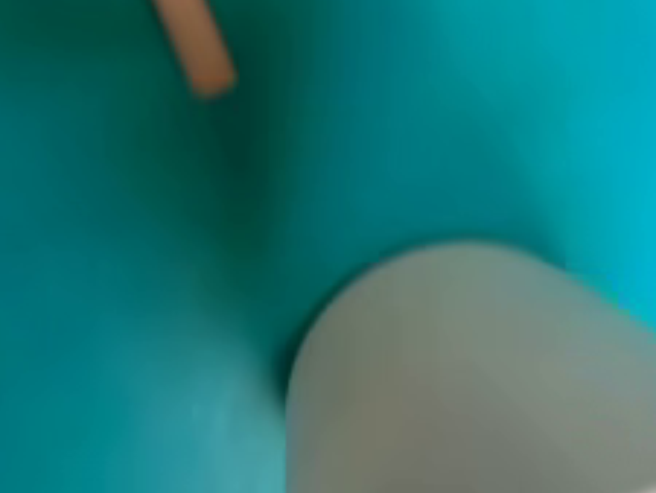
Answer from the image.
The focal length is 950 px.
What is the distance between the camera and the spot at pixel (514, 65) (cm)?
Estimated at 15.2 centimetres.
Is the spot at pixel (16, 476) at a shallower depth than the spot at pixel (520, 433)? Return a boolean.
False
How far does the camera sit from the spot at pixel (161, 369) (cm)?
16.3 centimetres or so.
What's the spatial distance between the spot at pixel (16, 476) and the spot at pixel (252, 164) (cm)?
My estimate is 6.9 centimetres.
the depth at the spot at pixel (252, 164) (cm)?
It's roughly 15.2 centimetres from the lens.
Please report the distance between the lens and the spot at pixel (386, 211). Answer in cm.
The spot at pixel (386, 211) sits about 15.8 centimetres away.
